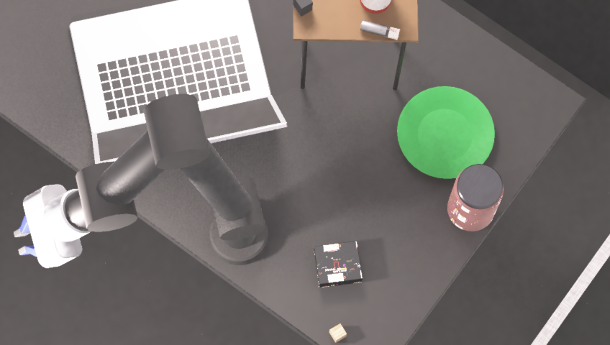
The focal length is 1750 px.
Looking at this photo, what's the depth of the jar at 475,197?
about 299 cm
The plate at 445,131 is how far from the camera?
about 317 cm
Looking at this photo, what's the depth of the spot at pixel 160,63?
about 319 cm
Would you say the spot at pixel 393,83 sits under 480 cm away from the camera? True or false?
true
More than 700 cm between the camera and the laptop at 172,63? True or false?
false
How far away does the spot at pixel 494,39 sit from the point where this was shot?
about 323 cm
